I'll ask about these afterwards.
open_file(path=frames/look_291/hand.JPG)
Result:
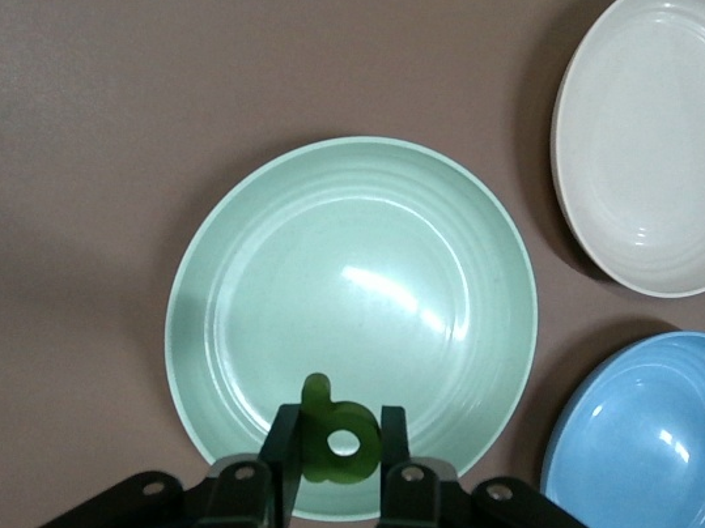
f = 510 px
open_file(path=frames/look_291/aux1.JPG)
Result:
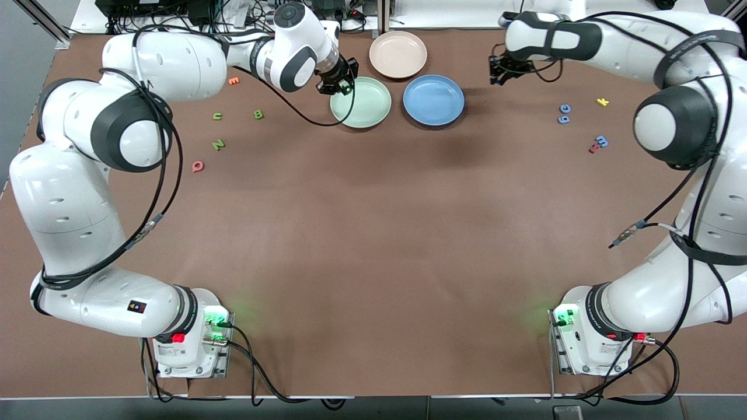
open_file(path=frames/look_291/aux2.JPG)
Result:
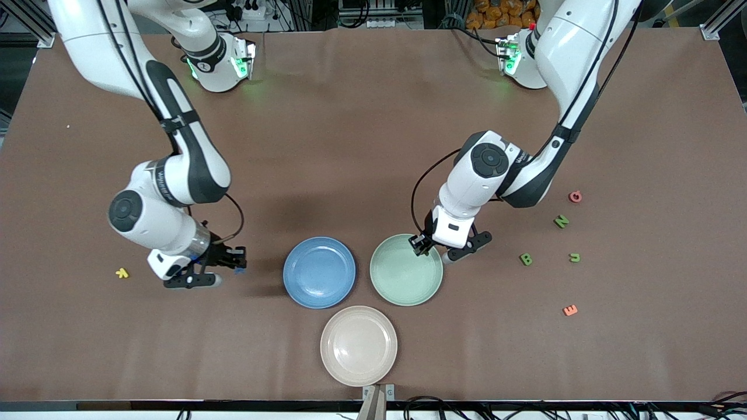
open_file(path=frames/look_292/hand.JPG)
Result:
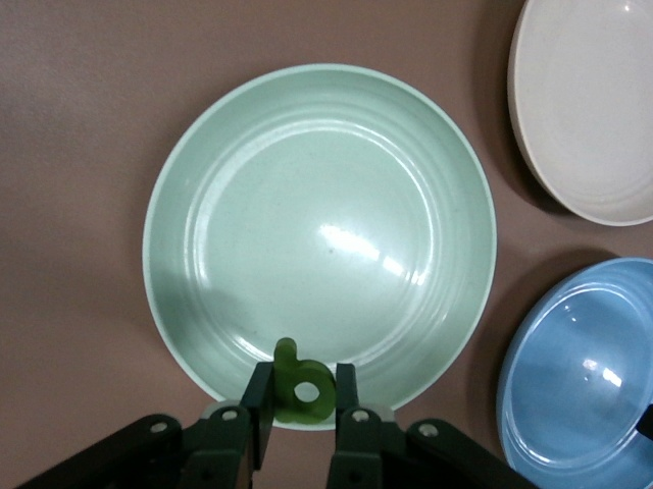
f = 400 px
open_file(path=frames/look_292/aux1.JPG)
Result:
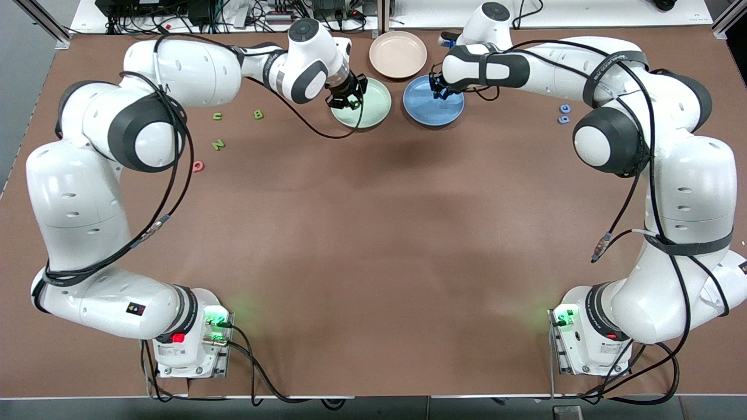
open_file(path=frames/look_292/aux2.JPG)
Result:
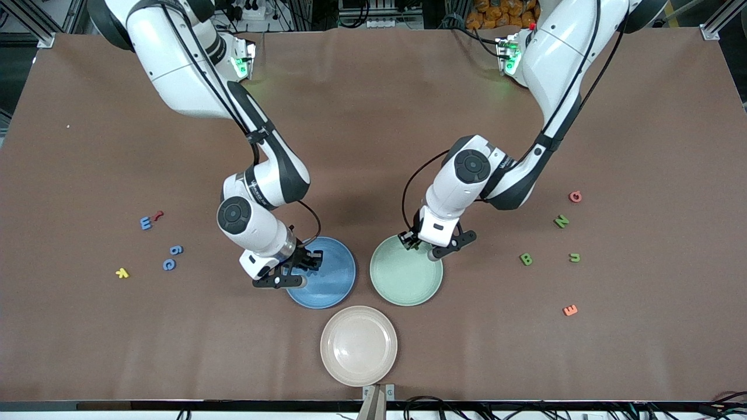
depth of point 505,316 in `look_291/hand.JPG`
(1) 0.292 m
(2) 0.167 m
1
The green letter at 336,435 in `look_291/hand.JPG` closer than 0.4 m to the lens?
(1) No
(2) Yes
2
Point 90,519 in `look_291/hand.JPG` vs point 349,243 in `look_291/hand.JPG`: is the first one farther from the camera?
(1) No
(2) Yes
1
